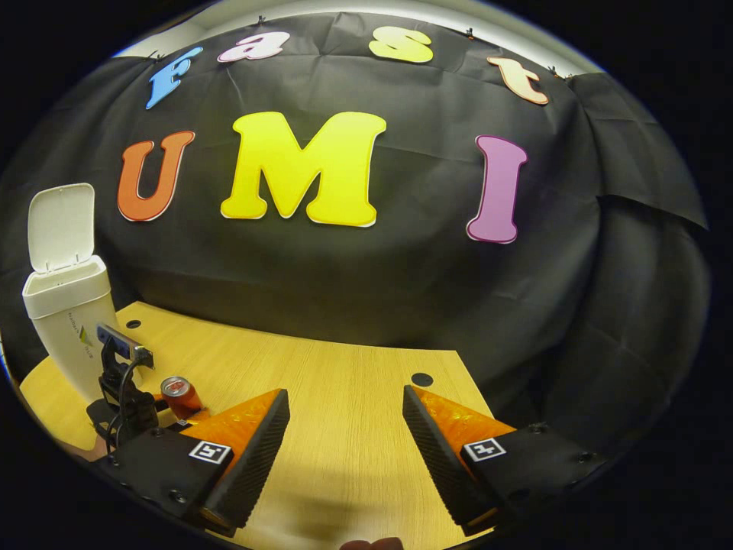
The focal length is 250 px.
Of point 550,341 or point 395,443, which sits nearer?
point 395,443

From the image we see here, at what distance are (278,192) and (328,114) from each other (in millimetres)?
234

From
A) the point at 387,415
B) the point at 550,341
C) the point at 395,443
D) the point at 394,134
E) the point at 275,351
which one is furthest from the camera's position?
the point at 550,341

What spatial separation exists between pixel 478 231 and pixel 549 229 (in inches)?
9.71

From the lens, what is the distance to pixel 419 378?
1.695 feet

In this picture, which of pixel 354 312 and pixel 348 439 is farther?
pixel 354 312

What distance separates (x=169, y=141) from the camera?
15.79 inches

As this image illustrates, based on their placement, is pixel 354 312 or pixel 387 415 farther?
pixel 354 312

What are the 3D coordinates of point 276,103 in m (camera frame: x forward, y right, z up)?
(0.414, -0.199, 0.468)

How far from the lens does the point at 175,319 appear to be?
0.560 meters

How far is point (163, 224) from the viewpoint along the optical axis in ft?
1.547

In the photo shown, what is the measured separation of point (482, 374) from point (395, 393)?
0.388 metres

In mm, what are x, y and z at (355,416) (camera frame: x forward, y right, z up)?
(388, -15, -302)

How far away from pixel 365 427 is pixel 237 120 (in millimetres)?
800

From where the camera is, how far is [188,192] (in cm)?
45.3

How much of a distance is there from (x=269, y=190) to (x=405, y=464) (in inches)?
25.40

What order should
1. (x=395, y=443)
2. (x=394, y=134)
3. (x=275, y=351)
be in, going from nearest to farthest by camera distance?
1. (x=395, y=443)
2. (x=394, y=134)
3. (x=275, y=351)

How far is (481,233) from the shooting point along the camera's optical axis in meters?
0.508

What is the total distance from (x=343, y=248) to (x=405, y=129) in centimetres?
33.7

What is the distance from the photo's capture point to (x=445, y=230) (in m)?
0.503

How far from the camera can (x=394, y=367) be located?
0.556 m

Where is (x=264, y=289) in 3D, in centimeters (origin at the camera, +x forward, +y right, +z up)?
(54.5, -24.2, -3.7)

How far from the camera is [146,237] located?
474 millimetres
